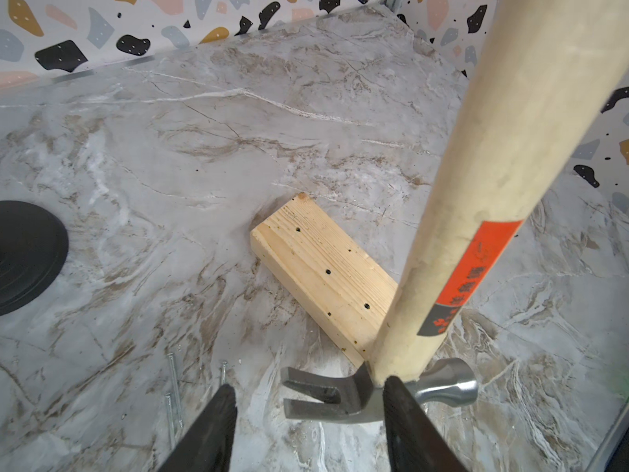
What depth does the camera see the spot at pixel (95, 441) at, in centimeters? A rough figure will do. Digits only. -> 20
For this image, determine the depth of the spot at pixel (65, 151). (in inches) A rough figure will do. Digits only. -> 12
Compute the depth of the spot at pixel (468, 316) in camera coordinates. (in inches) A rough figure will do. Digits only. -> 12
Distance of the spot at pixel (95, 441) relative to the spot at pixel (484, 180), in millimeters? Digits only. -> 309
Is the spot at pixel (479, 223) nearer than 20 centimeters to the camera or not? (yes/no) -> yes
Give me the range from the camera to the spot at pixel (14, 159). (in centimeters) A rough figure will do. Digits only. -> 29
